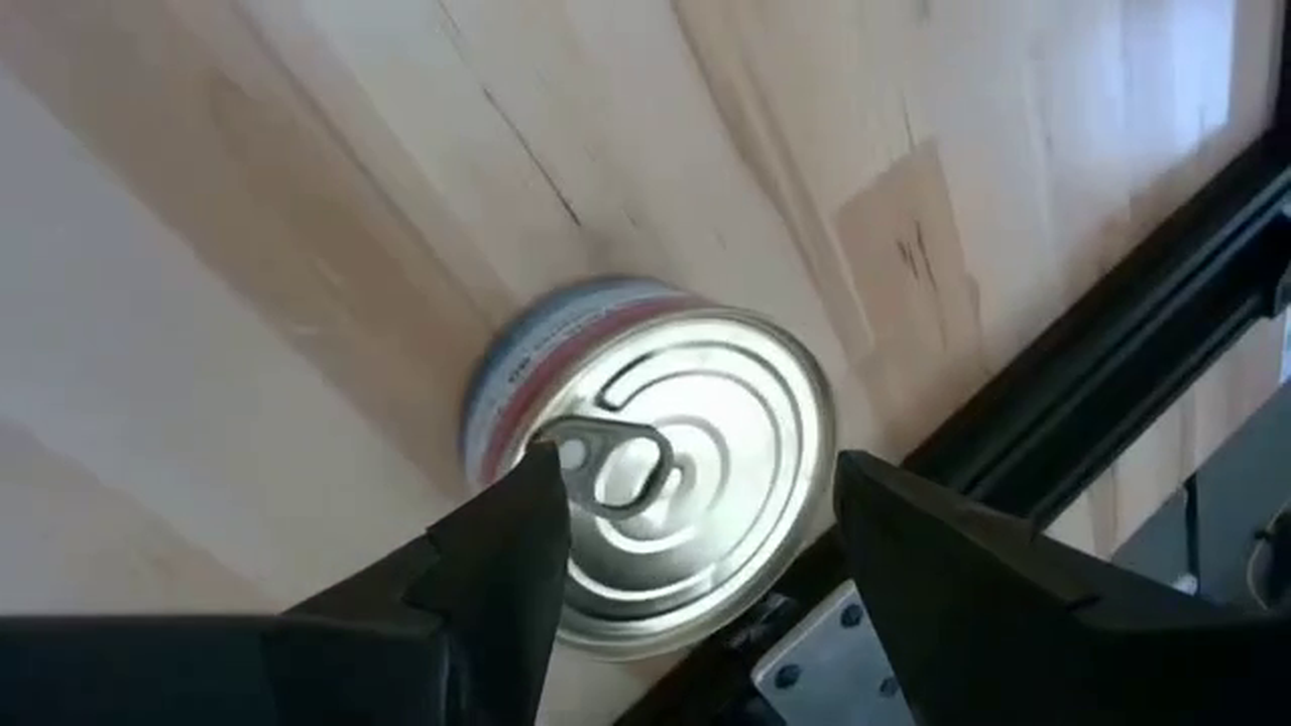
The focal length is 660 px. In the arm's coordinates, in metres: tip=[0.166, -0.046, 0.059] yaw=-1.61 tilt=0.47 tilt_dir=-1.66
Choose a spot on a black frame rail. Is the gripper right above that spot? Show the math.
Black frame rail: pixel (1023, 446)
Spot straight below the gripper: (632, 405)
Offset right in the image ≈ 0.177 m
Offset up in the image ≈ -0.065 m
Image right, in the arm's axes = (cos(yaw), sin(yaw)) = (cos(-1.61), sin(-1.61)) = (-0.039, -0.999)
Image up, in the arm's axes = (-sin(yaw), cos(yaw)) = (0.999, -0.039)
Move = offset right × image right + offset up × image up = 0.177 × (-0.039, -0.999) + (-0.065) × (0.999, -0.039) = (-0.072, -0.174) m
New position = tip + move = (0.166, -0.046) + (-0.072, -0.174) = (0.094, -0.220) m
Length of the move = √((-0.072)² + (-0.174)²) = 0.188 m
Lined up (within 0.02 m)? 0.188 ≥ 0.02, so no
